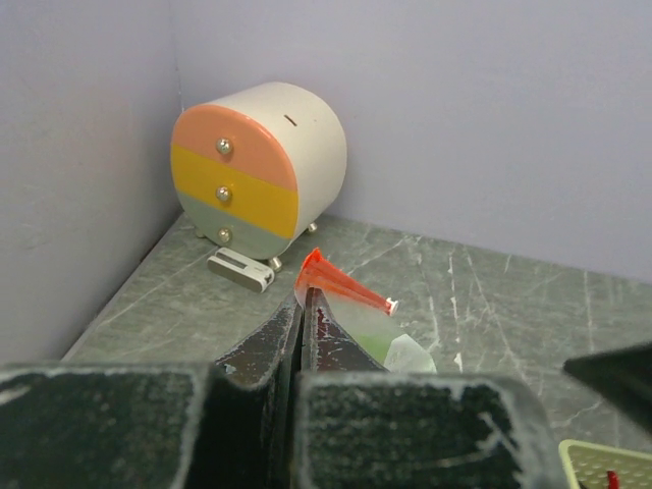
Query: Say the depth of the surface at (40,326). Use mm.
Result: About 480 mm from the camera.
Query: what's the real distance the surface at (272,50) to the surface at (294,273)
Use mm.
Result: 361 mm or so.
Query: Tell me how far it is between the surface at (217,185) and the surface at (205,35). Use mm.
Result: roughly 256 mm
